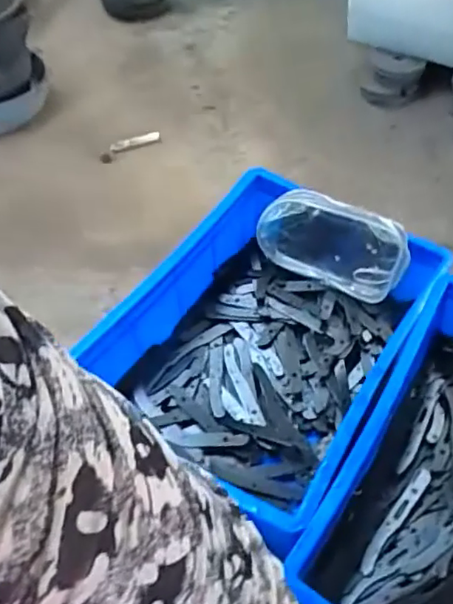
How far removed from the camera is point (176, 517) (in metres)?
0.213

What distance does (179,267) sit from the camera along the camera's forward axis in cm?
70.9

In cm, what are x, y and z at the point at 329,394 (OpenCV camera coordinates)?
(13.2, 11.4, 68.3)

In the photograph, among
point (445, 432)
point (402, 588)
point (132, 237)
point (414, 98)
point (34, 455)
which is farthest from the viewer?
point (414, 98)

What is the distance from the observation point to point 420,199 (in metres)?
2.129

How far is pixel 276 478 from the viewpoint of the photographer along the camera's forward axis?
0.635 m

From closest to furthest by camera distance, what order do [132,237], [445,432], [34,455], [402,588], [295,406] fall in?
1. [34,455]
2. [402,588]
3. [445,432]
4. [295,406]
5. [132,237]

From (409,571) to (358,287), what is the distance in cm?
35.4

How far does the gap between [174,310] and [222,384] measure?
0.363 ft

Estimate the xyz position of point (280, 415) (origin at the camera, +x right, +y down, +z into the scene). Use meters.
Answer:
(0.071, 0.137, 0.679)

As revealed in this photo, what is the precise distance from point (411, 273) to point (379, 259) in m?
0.054

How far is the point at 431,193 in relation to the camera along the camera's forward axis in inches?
83.44

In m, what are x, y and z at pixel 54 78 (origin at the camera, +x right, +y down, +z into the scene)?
(-0.588, -0.805, 2.163)

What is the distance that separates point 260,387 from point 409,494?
0.711ft

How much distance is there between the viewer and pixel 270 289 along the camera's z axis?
2.509ft

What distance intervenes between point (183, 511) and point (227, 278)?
0.571 meters

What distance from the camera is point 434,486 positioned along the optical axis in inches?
23.07

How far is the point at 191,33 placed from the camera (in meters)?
2.682

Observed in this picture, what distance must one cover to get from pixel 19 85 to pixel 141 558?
7.142 feet

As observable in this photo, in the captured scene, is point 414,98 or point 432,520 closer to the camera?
point 432,520

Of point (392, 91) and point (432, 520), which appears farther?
point (392, 91)

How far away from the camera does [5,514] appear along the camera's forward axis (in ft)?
0.514
